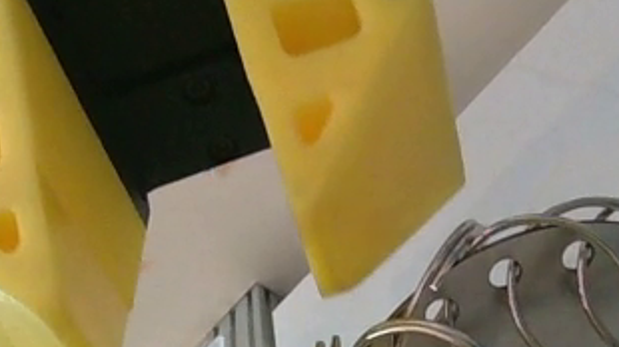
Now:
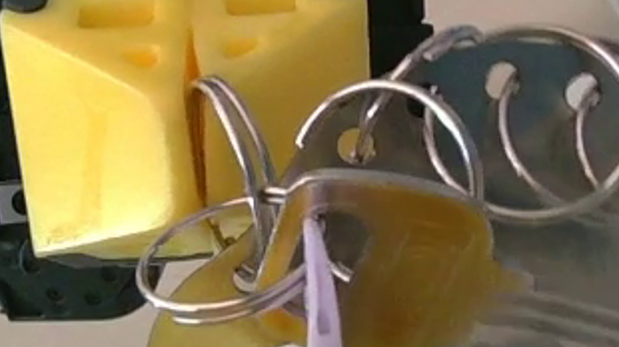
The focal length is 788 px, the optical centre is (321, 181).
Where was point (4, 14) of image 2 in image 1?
moved
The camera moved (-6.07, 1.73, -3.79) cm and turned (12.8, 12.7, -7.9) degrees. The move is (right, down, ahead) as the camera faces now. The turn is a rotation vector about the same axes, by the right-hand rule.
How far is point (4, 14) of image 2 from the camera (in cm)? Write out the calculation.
Match in image 1: it moved, so can't triangulate
Depth ~ 10.4 cm
